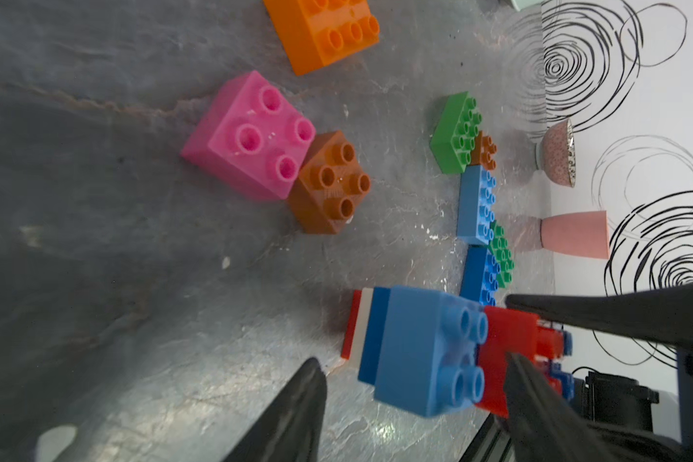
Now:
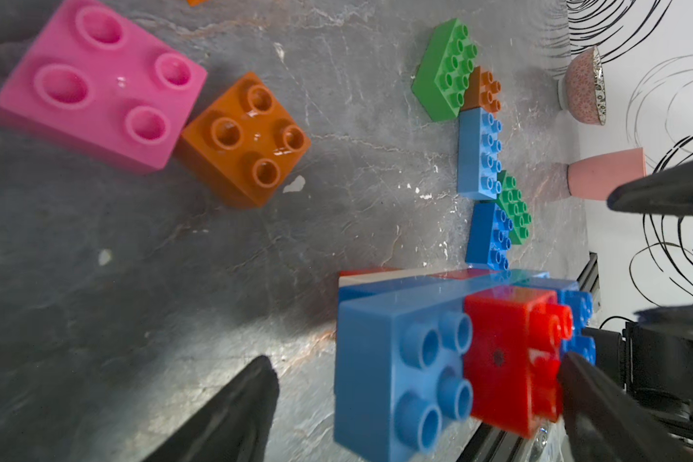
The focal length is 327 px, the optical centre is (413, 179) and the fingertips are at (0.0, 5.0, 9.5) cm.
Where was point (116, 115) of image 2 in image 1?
[268, 159]
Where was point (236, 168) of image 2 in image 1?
[328, 203]
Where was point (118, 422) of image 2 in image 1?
[218, 399]
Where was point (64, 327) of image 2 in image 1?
[196, 315]
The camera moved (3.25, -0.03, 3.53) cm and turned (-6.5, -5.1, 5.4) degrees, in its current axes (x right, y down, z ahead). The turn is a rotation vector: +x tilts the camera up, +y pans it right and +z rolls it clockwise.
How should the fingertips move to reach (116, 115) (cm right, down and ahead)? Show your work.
Match in image 1: (268, 159)
Lens distortion: small
Corrected for the turn = (268, 159) rotated by (6.5, 5.1, -5.4) degrees = (297, 135)
Disparity in x = 297 - 116 = 181 px
Pixels from centre = 297 - 413 = -116 px
Depth = (focal length · move right - pixels from centre · move ahead) / disparity = (327 · 3.25 - (-116) · 3.53) / 181 = (1062.75 - (-409.48)) / 181 = 1472.23 / 181 = 8.1 cm
Right of the camera = (x - centre x) · depth / focal length = (116 - 413) · 8.1 / 327 = -7.4 cm
Down from the camera = (y - centre y) · depth / focal length = (115 - 179) · 8.1 / 327 = -1.6 cm
Offset = (right, down, depth) - fingertips = (-7.4, -1.6, 8.1) - (0.0, 5.0, 9.5) = (-7.4, -6.6, -1.4) cm
Between the fingers? no
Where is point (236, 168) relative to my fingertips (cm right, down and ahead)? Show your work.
Match in image 1: (328, 203)
Lens distortion: small
Corrected for the turn = (328, 203) rotated by (6.5, 5.1, -5.4) degrees = (359, 172)
Disparity in x = 359 - 236 = 123 px
Pixels from centre = 359 - 413 = -54 px
Depth = (focal length · move right - pixels from centre · move ahead) / disparity = (327 · 3.25 - (-54) · 3.53) / 123 = (1062.75 - (-190.62)) / 123 = 1253.37 / 123 = 10.2 cm
Right of the camera = (x - centre x) · depth / focal length = (236 - 413) · 10.2 / 327 = -5.5 cm
Down from the camera = (y - centre y) · depth / focal length = (168 - 179) · 10.2 / 327 = -0.3 cm
Offset = (right, down, depth) - fingertips = (-5.5, -0.3, 10.2) - (0.0, 5.0, 9.5) = (-5.5, -5.3, 0.7) cm
Between the fingers? no
